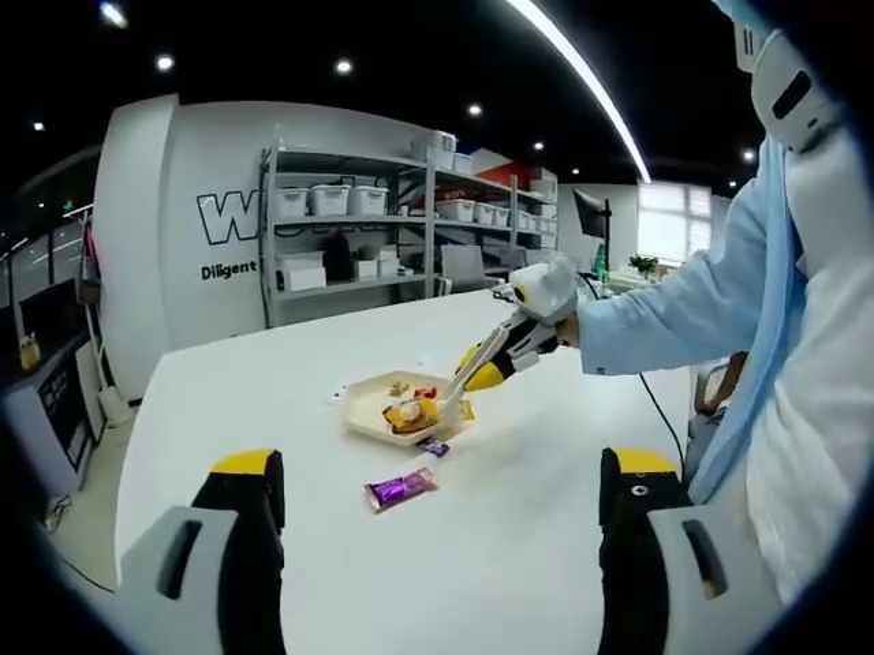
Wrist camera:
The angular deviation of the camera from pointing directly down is 73 deg.
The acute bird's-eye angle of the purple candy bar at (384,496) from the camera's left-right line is 25 deg.
